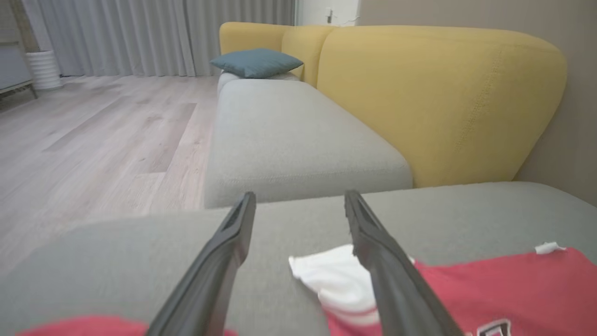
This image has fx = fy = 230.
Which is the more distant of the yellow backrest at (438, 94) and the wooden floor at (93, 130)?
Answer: wooden floor
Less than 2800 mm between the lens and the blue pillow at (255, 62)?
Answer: yep
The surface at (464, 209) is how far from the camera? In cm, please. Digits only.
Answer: 39.8
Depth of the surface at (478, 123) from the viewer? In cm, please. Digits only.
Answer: 52.6
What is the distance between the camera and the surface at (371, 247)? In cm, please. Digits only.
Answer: 7.9
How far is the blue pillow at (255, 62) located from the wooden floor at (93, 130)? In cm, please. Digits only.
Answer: 116.1
